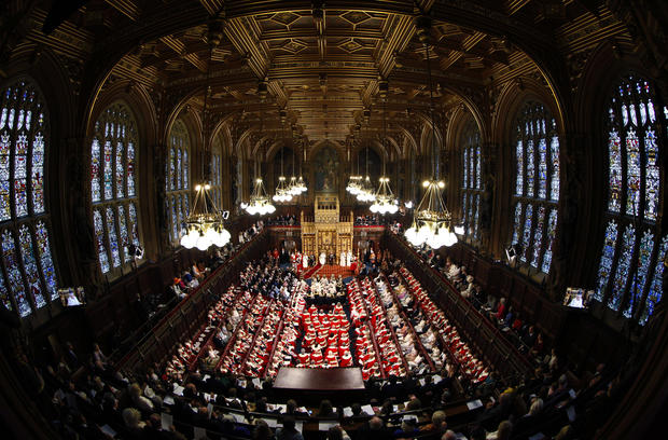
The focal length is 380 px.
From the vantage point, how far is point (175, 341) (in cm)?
1184

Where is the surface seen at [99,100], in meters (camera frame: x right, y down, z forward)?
(-6.48, -3.29, 10.50)

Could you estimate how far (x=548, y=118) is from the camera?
11352 millimetres

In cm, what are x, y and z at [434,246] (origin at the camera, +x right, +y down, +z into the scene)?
(172, 45, 648)

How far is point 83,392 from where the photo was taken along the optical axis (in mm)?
6977

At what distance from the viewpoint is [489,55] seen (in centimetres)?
1018

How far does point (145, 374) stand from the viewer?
964 cm

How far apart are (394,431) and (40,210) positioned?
977 centimetres

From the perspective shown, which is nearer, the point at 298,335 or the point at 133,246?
the point at 133,246

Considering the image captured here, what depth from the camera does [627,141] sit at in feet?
27.9

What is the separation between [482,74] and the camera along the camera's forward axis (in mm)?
12734

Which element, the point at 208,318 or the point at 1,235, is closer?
the point at 1,235

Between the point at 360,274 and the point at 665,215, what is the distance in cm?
1796

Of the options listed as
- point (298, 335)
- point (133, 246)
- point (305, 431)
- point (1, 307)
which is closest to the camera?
point (1, 307)

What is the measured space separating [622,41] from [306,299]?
52.8ft

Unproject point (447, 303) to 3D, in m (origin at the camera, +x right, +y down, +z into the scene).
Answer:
(4.32, 3.17, 14.41)

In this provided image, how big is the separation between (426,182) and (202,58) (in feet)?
25.4

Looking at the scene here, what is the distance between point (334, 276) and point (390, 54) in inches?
624

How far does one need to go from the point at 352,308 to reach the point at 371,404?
912cm

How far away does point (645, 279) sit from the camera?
26.2 ft

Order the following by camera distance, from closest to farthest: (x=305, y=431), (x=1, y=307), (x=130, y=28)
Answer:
(x=1, y=307), (x=305, y=431), (x=130, y=28)

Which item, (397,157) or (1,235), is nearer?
(1,235)

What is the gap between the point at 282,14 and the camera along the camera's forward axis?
28.3 ft
